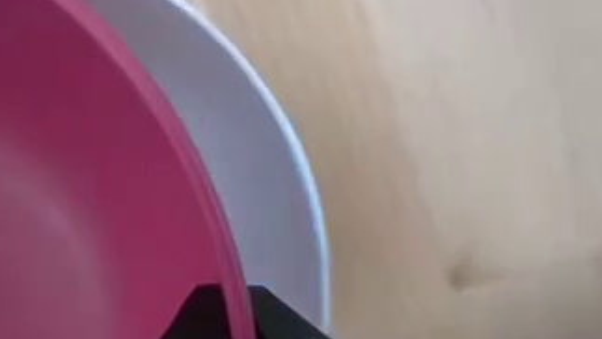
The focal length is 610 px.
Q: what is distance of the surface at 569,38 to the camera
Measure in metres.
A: 0.204
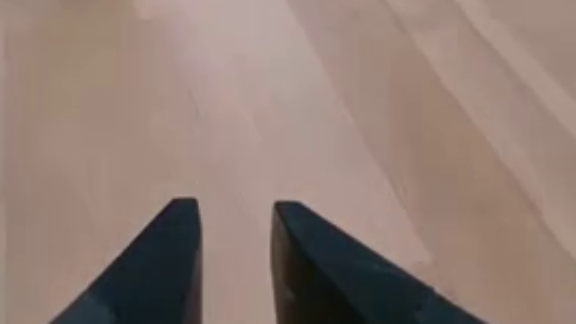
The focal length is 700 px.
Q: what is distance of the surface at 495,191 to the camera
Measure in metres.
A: 0.317
